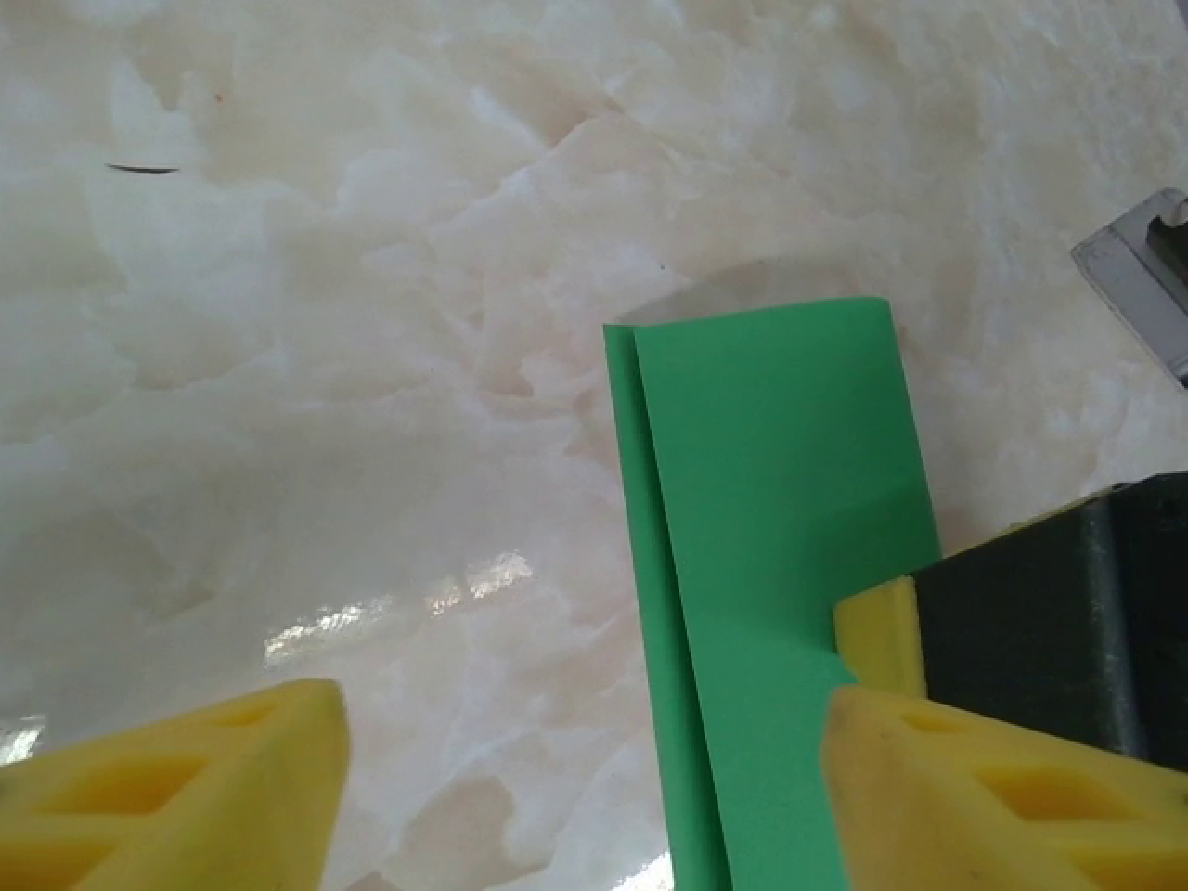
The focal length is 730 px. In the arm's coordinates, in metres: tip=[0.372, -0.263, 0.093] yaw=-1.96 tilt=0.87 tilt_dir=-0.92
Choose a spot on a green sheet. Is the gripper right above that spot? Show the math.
Green sheet: at (773, 468)
Where the gripper would land: (406, 688)
Gap right in the picture: about 0.105 m
Gap up in the picture: about 0.061 m
Picture right, in the arm's axes = (cos(yaw), sin(yaw)) = (cos(-1.96), sin(-1.96)) = (-0.379, -0.925)
Picture up, in the arm's axes = (-sin(yaw), cos(yaw)) = (0.925, -0.379)
Move = gap right * picture right + gap up * picture up = 0.105 * (-0.379, -0.925) + 0.061 * (0.925, -0.379) = (0.017, -0.120) m
New position = tip + move = (0.372, -0.263) + (0.017, -0.120) = (0.389, -0.383) m
Distance to move = sqrt(0.017^2 + (-0.120)^2) = 0.121 m
Lined up (within 0.02 m)? 0.121 >= 0.02, so no
